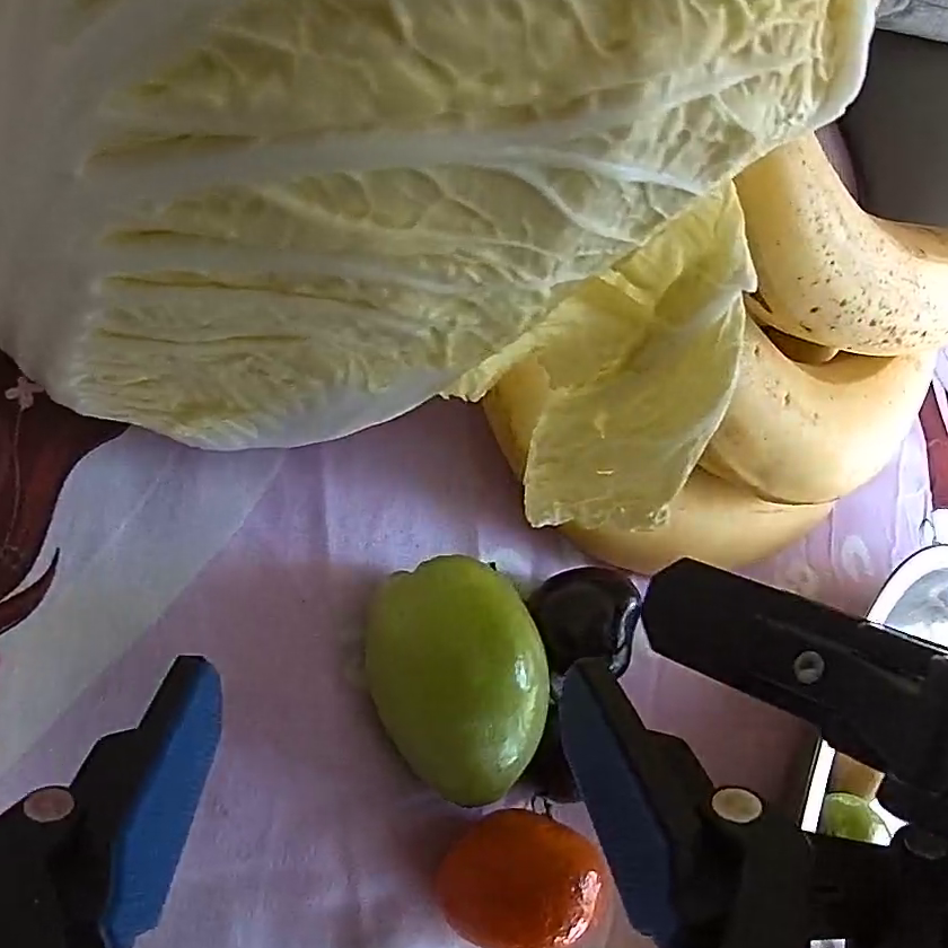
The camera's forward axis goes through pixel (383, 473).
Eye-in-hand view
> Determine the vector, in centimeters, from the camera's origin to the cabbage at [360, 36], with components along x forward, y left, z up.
(4.4, 0.2, 3.5)
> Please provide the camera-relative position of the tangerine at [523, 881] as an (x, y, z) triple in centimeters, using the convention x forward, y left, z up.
(12.3, -2.8, -7.9)
